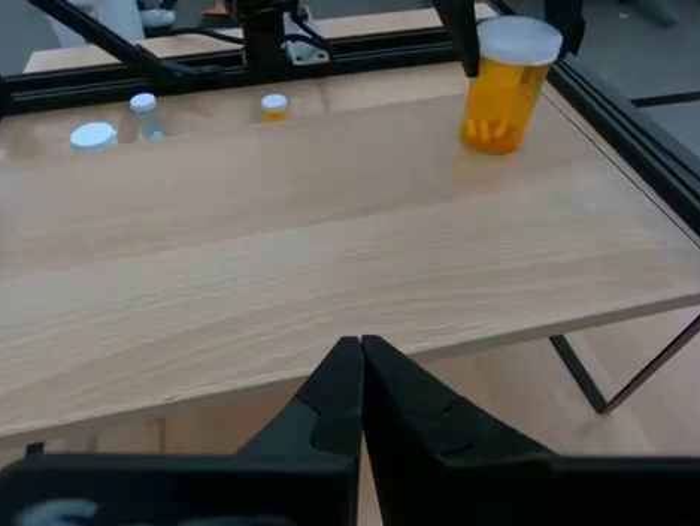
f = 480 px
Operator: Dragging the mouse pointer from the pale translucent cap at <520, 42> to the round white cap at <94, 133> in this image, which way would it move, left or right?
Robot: left
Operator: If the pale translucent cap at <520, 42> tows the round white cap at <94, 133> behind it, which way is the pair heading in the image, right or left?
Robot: right
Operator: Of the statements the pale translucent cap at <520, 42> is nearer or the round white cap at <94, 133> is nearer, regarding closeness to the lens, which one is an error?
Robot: the round white cap is nearer
